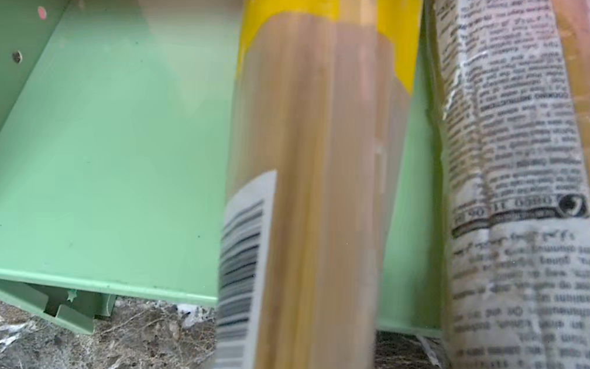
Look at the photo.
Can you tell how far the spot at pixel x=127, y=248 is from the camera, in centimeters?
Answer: Roughly 14.6 centimeters from the viewpoint.
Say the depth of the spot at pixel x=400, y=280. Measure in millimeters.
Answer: About 133 millimeters.
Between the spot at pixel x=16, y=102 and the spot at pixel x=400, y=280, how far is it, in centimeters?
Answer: I get 19.5 centimeters.
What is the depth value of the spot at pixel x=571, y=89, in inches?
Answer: Roughly 4.9 inches from the viewpoint.
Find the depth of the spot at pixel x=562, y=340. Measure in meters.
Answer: Roughly 0.091 meters.
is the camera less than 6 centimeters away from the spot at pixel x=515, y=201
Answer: No
